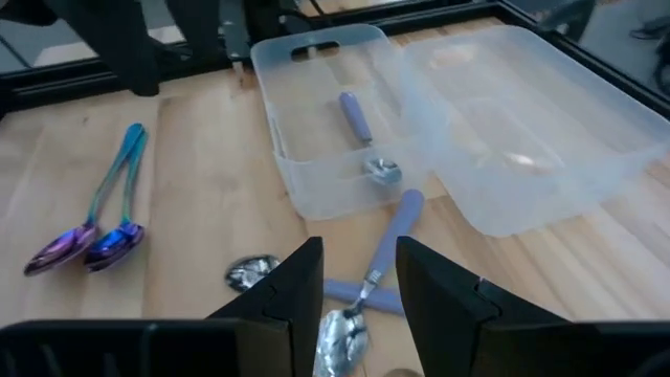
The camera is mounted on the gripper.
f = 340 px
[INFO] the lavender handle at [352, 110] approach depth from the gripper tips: 31.4 centimeters
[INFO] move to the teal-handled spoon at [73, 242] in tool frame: 23.0 centimeters left / 8.6 centimeters down / 15.5 centimeters forward
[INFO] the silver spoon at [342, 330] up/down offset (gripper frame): 12.1 centimeters down
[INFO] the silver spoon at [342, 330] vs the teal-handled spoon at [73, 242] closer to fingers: The silver spoon
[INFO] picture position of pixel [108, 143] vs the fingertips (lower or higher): Higher
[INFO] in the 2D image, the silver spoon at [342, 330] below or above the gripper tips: Below
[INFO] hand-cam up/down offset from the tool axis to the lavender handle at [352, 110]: 0.3 centimeters up
